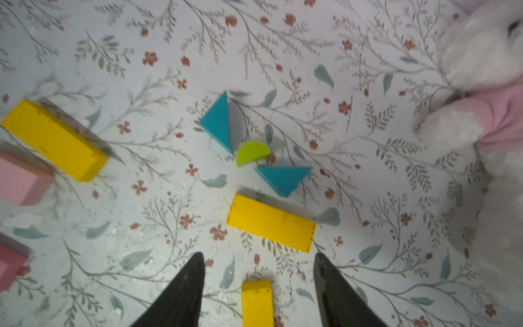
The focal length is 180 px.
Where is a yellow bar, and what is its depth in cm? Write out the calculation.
Pixel: (253, 217)
Opposite edges: (230, 208), (312, 238)
Size in the image = √((312 - 230)² + (238 - 208)²) = 87 px
True size ≈ 8.9 cm
Depth = focal length · true size / size in the image = 180 · 8.9 / 87 = 18.4 cm
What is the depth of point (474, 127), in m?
0.196
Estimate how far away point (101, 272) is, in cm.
17.8
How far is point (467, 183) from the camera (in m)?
0.233
